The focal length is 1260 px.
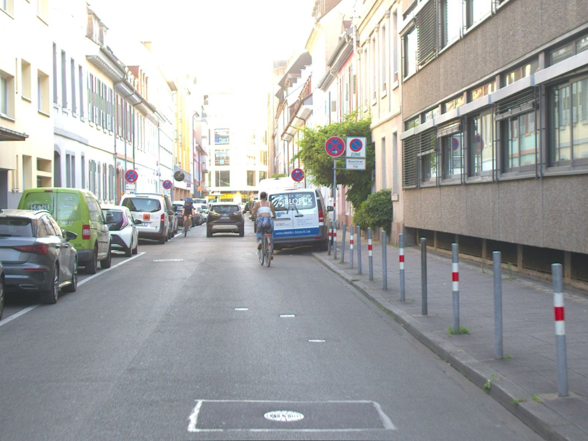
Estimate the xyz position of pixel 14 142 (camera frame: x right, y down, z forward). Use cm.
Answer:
(-752, -208, 3382)

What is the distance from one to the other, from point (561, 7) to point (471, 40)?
24.9ft

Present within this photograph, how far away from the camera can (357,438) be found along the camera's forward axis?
8.42 meters

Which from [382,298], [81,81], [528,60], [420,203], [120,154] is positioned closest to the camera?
[382,298]

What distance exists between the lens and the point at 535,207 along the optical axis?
822 inches

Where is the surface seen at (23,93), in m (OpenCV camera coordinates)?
(-7.70, -3.58, 35.71)

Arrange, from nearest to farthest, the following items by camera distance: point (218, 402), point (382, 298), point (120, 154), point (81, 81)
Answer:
point (218, 402)
point (382, 298)
point (81, 81)
point (120, 154)

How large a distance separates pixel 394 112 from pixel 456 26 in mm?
13120

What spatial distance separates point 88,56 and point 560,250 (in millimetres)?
35809

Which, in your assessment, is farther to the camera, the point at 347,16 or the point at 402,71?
the point at 347,16

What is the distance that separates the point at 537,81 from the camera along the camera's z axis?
21.1 meters

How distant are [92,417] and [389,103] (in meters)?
35.5

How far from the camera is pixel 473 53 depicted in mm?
26739

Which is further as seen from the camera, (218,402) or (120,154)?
(120,154)

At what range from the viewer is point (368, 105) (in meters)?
50.3

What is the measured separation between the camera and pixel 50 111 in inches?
1614

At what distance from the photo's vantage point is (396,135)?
4174cm

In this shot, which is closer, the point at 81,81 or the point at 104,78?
the point at 81,81

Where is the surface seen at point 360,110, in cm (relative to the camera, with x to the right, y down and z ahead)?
(292, -484, 5555)

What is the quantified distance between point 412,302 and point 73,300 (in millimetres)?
5471

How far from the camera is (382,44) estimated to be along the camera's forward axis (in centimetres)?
4653

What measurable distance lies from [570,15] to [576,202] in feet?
8.98

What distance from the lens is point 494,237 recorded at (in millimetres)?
24660
